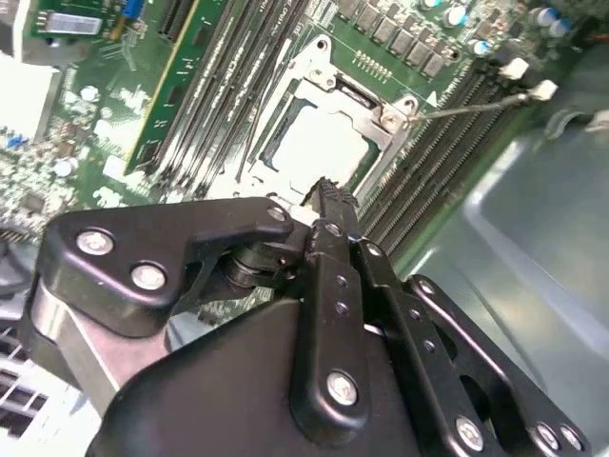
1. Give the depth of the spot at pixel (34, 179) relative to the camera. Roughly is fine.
Estimated at 217 millimeters.
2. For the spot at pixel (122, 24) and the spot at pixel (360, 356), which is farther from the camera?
Looks like the spot at pixel (122, 24).
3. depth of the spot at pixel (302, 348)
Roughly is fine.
Estimated at 71 millimeters.
